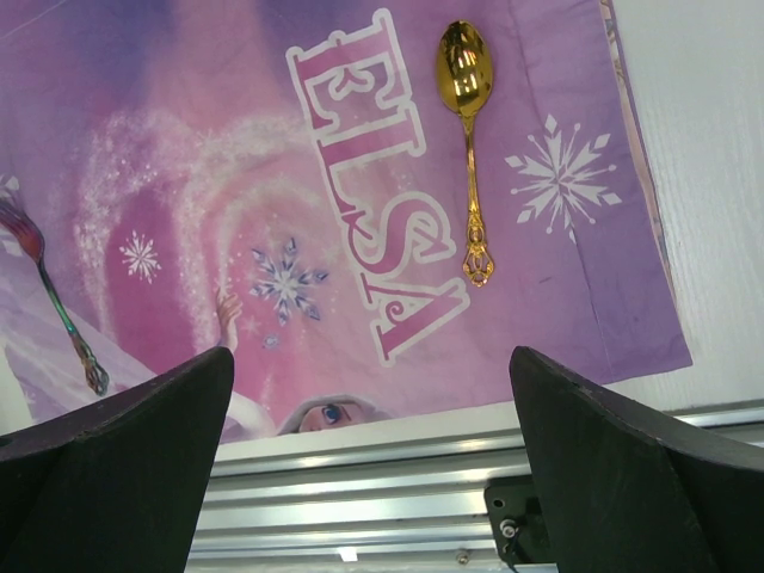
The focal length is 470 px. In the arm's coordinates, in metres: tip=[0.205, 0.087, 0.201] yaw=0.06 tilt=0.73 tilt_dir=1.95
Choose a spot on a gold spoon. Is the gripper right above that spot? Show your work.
Gold spoon: pixel (468, 143)
Spot straight below the gripper: (446, 271)
Offset right in the image ≈ 0.013 m
Offset up in the image ≈ 0.083 m
Image right, in the arm's axes = (cos(yaw), sin(yaw)) = (cos(0.06), sin(0.06)) = (0.998, 0.060)
Image up, in the arm's axes = (-sin(yaw), cos(yaw)) = (-0.060, 0.998)
Move = offset right × image right + offset up × image up = 0.013 × (0.998, 0.060) + 0.083 × (-0.060, 0.998) = (0.008, 0.084) m
New position = tip + move = (0.205, 0.087) + (0.008, 0.084) = (0.213, 0.171) m
Distance to move = √(0.008² + 0.084²) = 0.084 m
Lined up (within 0.02 m)? 0.084 ≥ 0.02, so no
